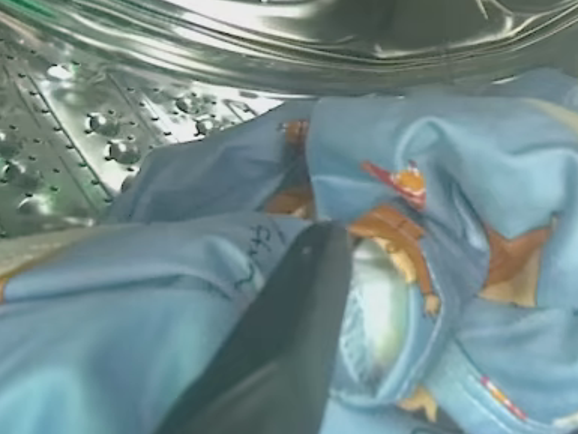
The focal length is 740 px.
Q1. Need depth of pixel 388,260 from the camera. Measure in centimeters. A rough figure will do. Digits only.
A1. 16

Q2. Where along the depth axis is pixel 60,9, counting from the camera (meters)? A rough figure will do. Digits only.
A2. 0.41

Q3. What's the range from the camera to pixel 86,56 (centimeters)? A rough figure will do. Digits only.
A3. 41

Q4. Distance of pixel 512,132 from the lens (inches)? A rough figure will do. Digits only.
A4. 6

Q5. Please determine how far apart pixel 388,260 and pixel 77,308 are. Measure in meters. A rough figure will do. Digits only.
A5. 0.06

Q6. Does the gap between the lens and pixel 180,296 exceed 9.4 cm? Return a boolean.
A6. true

